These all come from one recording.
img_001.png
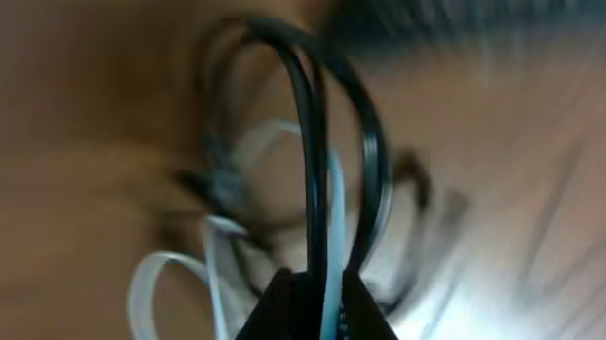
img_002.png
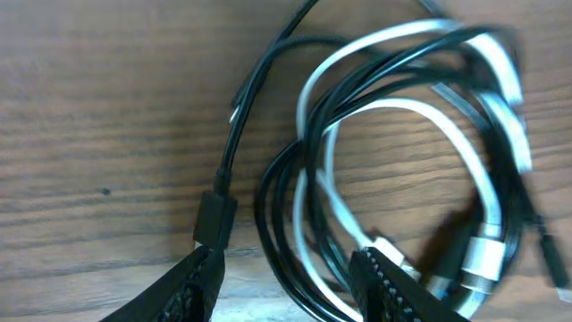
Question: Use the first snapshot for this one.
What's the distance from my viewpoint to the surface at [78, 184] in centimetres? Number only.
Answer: 21.7

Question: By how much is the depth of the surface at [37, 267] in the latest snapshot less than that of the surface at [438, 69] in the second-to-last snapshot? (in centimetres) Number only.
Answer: 10.7

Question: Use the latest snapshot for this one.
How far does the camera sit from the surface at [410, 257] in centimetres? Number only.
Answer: 14.1

